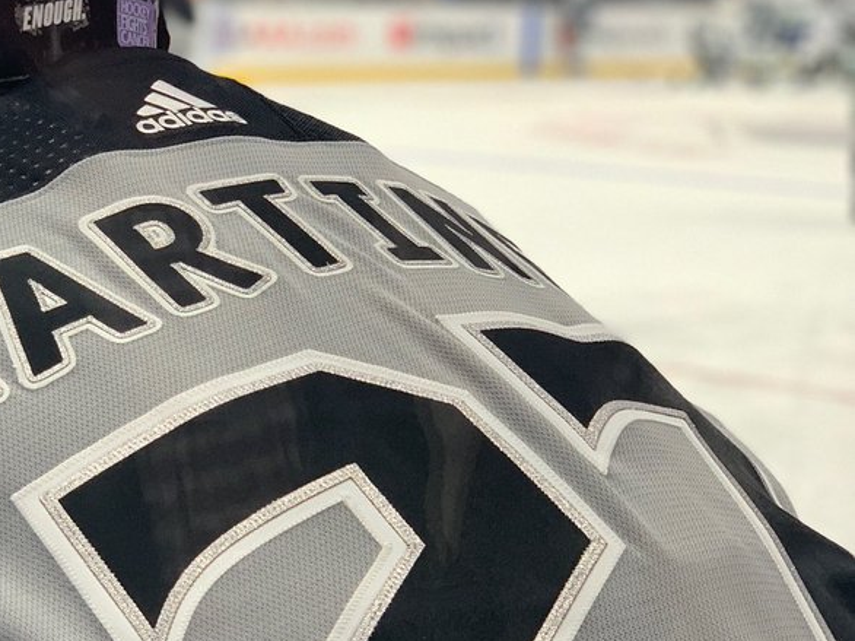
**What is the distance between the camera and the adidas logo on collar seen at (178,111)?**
144.9 centimetres

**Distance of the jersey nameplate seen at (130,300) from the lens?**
133.4 centimetres

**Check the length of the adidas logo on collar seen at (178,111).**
5.1 centimetres

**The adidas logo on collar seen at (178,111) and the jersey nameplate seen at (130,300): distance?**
15.1 centimetres

